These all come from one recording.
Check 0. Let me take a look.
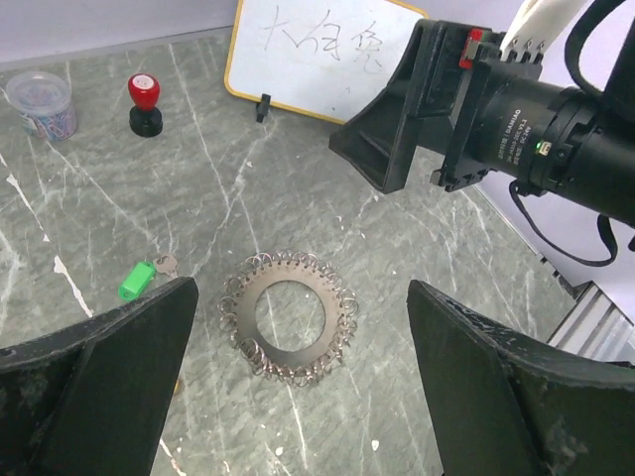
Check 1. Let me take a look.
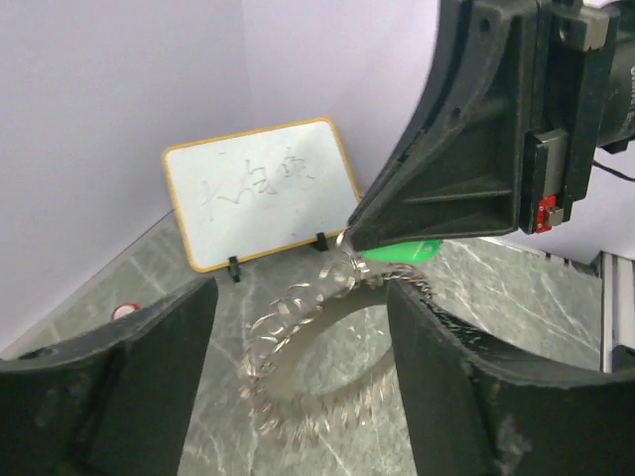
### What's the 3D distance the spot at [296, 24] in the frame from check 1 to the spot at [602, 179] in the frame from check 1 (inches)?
21.8 inches

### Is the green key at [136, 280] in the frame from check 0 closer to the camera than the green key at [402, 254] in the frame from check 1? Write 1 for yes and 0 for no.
0

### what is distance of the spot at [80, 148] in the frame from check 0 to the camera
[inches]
18.7 inches

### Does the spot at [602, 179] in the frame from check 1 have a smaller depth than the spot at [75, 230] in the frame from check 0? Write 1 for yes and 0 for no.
0

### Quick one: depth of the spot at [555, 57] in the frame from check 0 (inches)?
21.9 inches

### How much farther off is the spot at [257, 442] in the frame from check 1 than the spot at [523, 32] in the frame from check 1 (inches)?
12.5 inches

